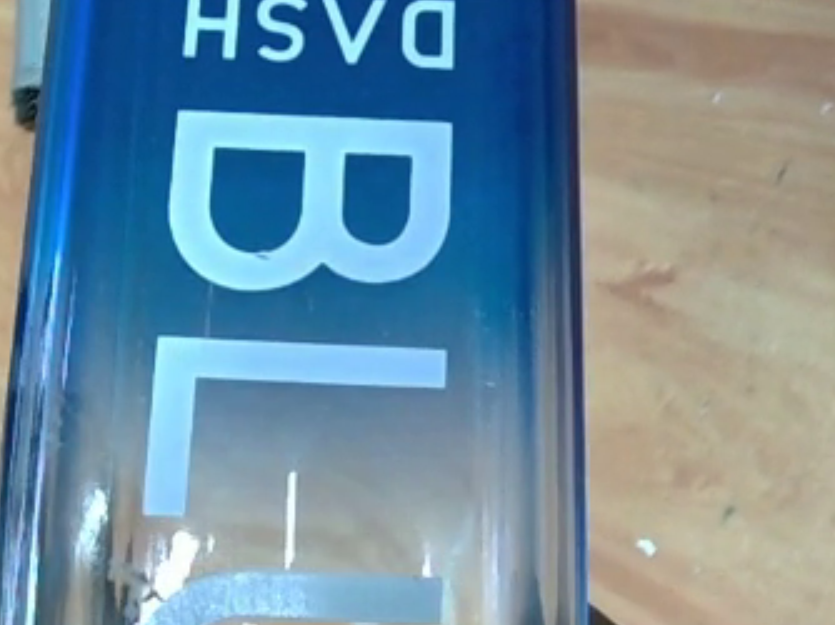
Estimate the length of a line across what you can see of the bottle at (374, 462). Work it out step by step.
Physical span ≈ 5.6 cm
Edges: (3, 462), (581, 462)
Span in pixels = 581 − 3 = 578 px
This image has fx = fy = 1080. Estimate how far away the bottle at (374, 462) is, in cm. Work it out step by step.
Distance from the camera = focal length × physical span ÷ span in pixels = 1080 × 5.6 ÷ 578 = 10.5 cm
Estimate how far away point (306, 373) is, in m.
0.105
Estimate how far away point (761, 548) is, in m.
0.272
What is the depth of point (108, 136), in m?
0.113
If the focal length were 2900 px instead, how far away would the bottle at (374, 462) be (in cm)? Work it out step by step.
Distance from the camera = focal length × physical span ÷ span in pixels = 2900 × 5.6 ÷ 578 = 28.1 cm
